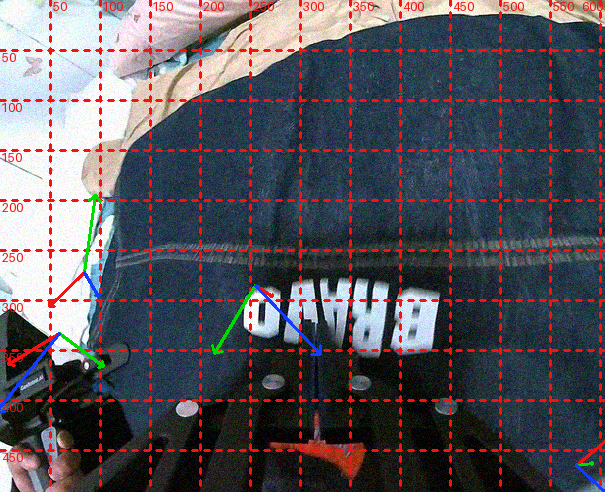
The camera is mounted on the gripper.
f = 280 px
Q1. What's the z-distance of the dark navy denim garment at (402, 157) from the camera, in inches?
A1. approximately 4.7 in

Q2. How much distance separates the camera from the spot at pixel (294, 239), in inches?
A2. approximately 5.3 in

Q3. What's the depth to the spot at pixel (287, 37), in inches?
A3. approximately 9.3 in

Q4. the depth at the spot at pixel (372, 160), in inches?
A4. approximately 5.0 in

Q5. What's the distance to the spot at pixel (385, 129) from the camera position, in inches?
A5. approximately 5.0 in

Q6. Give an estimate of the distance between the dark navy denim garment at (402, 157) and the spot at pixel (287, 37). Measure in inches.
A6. approximately 9.1 in

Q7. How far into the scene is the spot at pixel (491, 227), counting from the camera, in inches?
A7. approximately 3.7 in

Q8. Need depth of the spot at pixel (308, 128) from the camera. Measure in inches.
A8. approximately 5.8 in

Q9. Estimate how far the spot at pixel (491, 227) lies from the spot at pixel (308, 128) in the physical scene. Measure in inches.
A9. approximately 4.3 in

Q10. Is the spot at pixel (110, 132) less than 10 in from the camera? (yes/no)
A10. no

